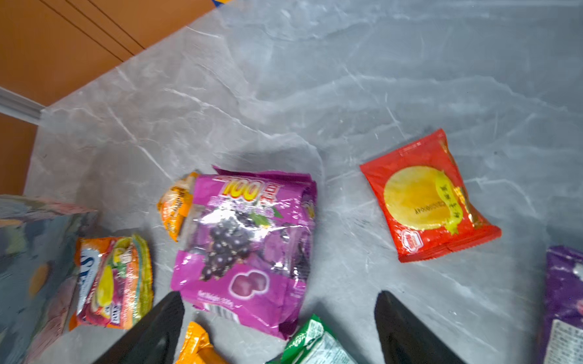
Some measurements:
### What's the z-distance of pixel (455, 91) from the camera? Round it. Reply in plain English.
Pixel (455, 91) is at a depth of 0.25 m.

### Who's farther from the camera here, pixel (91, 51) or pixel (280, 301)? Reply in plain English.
Of pixel (91, 51) and pixel (280, 301), the one with the larger depth is pixel (91, 51).

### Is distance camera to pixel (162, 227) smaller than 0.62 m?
yep

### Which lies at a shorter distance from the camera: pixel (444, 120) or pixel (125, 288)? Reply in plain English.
Of pixel (444, 120) and pixel (125, 288), the shallower in depth is pixel (444, 120).

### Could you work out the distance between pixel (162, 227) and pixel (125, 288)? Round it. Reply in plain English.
The segment joining pixel (162, 227) and pixel (125, 288) has a length of 0.09 m.

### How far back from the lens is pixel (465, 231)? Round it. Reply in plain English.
Looking through the camera, pixel (465, 231) is about 0.21 m away.

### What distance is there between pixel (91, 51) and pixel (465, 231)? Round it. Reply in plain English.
The real-world distance between pixel (91, 51) and pixel (465, 231) is approximately 0.76 m.

